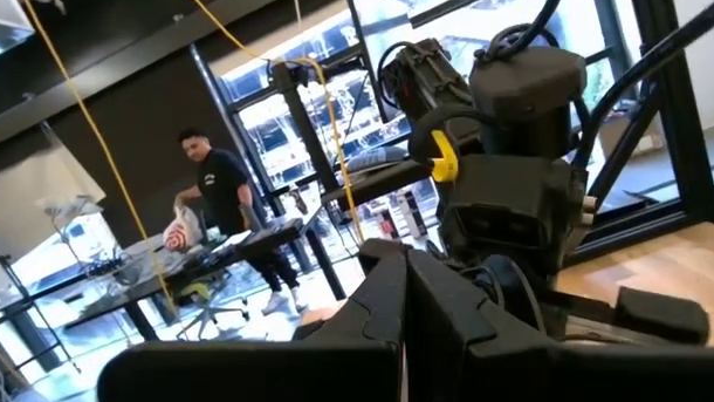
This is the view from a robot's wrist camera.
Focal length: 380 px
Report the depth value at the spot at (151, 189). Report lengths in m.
About 3.434 m.
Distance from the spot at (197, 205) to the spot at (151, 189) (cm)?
Straight line: 47.8 cm.
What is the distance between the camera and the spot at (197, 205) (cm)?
Around 335.3 cm.
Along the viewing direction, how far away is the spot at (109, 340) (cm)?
383.6 cm from the camera.
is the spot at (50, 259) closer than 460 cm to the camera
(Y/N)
Y
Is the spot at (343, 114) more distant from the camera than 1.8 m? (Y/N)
Y
